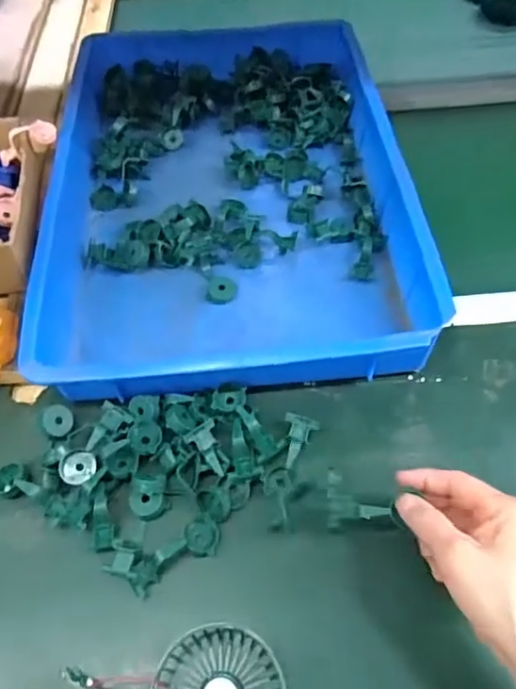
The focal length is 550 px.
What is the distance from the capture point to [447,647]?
39.4cm

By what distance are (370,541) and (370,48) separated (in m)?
0.854

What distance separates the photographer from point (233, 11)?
0.971 meters

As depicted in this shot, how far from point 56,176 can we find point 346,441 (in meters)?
0.408

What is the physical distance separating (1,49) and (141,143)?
1.054 feet

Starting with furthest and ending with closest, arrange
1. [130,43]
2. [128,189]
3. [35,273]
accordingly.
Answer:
1. [130,43]
2. [128,189]
3. [35,273]

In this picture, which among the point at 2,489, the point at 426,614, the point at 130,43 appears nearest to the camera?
the point at 426,614

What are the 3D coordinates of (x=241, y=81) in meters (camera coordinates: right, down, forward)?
(-0.021, -0.337, 0.706)

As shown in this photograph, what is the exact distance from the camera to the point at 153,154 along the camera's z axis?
2.229 feet

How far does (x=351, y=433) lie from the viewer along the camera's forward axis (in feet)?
1.593

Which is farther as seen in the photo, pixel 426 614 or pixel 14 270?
pixel 14 270

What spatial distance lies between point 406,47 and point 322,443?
31.78 inches

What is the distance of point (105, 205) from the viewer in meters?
0.654

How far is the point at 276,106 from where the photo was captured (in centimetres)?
70.3

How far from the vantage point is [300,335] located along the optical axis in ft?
1.690

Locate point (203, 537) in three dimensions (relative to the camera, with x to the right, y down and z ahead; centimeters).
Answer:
(-4.3, 15.4, 43.8)

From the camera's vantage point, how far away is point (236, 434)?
0.459 metres

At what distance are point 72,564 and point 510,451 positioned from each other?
0.380 metres

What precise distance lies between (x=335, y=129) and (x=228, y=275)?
10.22 inches

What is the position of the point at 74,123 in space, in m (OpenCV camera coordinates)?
(-0.213, -0.257, 0.641)

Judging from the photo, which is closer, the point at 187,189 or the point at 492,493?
the point at 492,493

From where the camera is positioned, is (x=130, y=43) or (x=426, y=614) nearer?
(x=426, y=614)

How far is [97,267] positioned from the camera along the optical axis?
0.594 m
